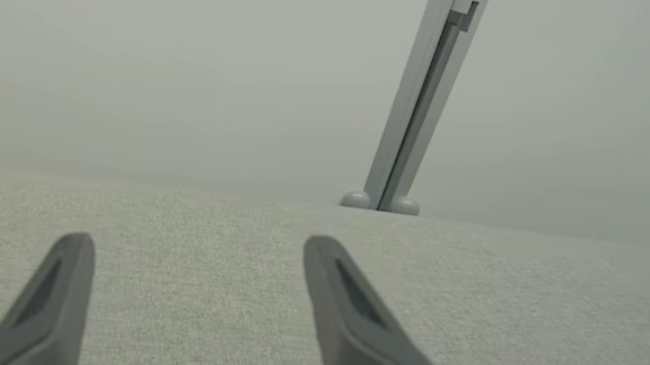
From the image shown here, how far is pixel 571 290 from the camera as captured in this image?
418 millimetres

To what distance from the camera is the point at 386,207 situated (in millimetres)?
814

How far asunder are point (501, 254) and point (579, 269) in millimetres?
59

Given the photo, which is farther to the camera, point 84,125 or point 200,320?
point 84,125

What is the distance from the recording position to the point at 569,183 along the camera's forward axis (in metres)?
0.84

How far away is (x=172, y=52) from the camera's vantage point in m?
0.65

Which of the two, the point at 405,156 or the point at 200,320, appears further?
the point at 405,156

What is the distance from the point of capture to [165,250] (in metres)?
0.34

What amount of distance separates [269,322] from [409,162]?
20.40 inches

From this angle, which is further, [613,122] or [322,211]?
[613,122]

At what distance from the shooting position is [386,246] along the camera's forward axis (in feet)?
1.36

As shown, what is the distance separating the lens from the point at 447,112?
0.76 metres

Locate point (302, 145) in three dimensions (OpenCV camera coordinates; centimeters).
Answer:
(-3.0, -4.8, 73.8)

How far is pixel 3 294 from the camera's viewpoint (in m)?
0.26

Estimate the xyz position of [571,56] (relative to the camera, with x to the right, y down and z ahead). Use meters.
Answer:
(0.295, -0.153, 0.748)

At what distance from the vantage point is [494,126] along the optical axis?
77.7 cm

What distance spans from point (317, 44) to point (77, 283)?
62.1cm

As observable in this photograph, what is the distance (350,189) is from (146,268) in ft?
1.61

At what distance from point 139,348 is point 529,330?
0.757 feet

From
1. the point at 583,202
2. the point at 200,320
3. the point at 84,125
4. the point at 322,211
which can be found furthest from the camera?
the point at 583,202

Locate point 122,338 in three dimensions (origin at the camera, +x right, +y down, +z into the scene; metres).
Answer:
(-0.099, 0.077, 0.256)

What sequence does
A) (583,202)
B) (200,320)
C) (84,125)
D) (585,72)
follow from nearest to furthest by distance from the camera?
(200,320), (84,125), (585,72), (583,202)

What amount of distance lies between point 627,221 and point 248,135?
570 millimetres
